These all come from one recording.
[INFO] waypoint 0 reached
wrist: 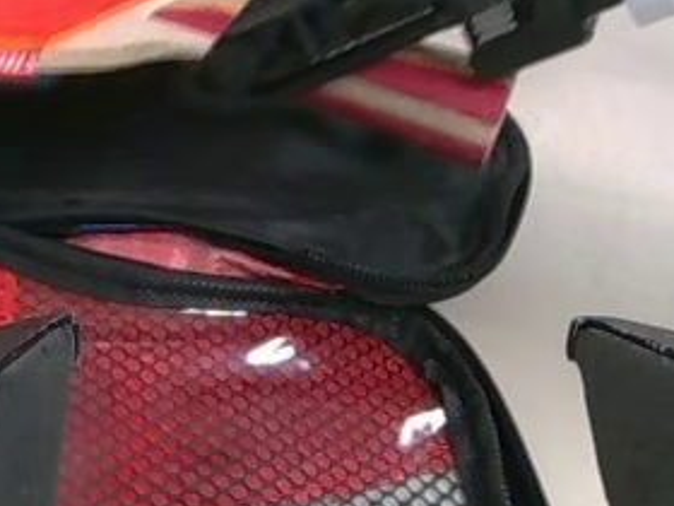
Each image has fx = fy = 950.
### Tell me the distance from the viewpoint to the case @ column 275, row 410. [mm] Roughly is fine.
213

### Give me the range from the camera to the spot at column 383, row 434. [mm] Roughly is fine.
216

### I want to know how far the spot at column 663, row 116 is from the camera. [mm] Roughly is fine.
329

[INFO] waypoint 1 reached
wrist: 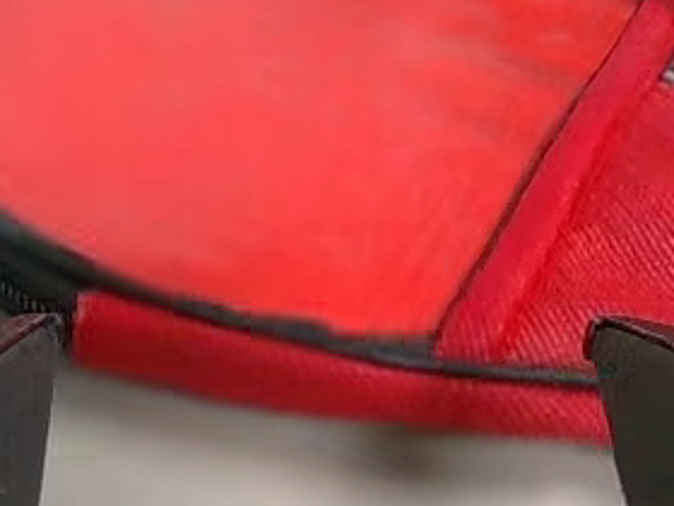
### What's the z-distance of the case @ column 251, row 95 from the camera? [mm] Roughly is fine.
186

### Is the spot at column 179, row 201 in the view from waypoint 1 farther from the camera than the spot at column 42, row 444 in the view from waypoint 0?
yes

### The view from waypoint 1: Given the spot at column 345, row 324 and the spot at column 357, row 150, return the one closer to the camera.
spot at column 345, row 324

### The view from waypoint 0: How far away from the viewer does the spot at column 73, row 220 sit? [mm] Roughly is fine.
233

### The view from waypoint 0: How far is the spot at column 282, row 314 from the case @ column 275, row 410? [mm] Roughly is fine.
26

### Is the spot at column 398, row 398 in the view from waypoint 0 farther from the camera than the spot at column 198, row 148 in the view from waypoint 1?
yes

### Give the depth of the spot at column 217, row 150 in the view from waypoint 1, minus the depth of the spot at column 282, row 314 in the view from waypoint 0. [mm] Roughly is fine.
-57

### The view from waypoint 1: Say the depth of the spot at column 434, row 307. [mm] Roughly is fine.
153

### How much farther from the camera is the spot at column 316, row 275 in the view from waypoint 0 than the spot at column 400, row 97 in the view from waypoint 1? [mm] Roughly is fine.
37

